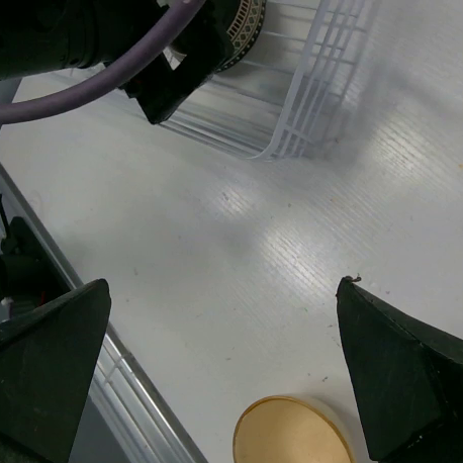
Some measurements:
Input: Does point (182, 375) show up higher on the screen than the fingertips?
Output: no
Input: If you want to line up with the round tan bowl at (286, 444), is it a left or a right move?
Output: right
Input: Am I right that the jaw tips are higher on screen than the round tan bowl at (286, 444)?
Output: yes
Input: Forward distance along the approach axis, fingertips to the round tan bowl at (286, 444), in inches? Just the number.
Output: 0.5
